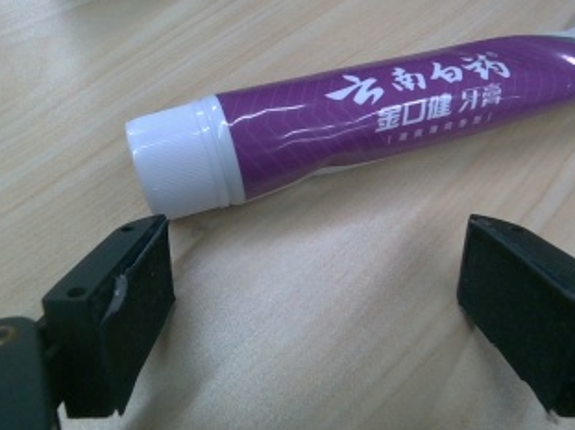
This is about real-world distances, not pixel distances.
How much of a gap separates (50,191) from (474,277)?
0.119 meters

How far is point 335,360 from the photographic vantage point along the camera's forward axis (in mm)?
100

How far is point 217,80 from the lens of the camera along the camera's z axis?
0.472 feet

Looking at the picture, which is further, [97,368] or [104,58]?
[104,58]

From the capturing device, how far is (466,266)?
90 mm

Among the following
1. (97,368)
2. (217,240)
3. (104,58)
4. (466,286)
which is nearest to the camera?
(97,368)

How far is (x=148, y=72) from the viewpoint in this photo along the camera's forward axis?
5.70 inches

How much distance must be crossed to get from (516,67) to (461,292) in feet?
0.214

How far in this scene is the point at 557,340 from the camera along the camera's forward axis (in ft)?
0.211

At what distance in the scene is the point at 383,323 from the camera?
0.342 ft

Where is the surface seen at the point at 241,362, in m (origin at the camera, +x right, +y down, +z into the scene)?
(-0.011, 0.037, 0.099)

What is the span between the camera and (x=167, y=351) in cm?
10.0

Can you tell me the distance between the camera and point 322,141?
0.330ft

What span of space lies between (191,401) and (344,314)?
0.043m

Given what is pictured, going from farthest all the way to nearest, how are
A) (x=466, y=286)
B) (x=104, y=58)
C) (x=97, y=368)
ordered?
(x=104, y=58)
(x=466, y=286)
(x=97, y=368)

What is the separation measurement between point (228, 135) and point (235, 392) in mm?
62

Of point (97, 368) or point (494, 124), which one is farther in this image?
point (494, 124)

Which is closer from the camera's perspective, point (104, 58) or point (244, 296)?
point (244, 296)

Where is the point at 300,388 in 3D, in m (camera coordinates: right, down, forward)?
(0.003, 0.042, 0.097)

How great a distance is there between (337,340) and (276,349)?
16 millimetres

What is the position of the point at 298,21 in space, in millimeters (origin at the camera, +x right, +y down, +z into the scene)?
(4, -78, 161)

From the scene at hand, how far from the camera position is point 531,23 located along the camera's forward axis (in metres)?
0.165

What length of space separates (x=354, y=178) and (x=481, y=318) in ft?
0.184
